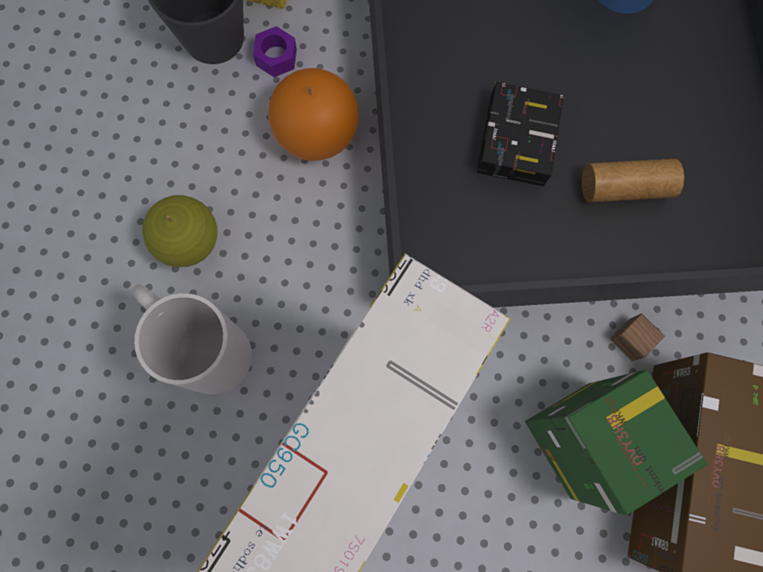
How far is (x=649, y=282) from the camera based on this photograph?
21.45 inches

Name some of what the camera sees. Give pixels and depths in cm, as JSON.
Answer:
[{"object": "mug", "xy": [190, 342], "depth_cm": 58.8}]

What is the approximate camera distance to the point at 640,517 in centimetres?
55.4

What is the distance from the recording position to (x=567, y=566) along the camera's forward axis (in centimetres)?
56.0

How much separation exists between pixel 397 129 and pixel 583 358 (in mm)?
281

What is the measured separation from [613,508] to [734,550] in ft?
0.311

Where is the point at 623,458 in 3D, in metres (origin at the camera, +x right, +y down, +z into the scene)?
(0.169, 0.121, 0.459)

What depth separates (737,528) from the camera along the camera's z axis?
1.569ft

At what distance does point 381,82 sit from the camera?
1.882 ft

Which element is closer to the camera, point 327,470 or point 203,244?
point 327,470

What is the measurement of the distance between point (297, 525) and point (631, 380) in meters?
0.290

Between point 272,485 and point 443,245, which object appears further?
point 443,245

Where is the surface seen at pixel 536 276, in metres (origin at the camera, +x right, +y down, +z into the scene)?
(0.145, -0.009, 0.613)

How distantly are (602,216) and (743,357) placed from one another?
18.2 cm

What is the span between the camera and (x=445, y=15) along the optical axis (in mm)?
673

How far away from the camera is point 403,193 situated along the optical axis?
2.059ft

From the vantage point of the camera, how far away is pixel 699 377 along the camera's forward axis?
510mm

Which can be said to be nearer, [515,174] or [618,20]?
[515,174]
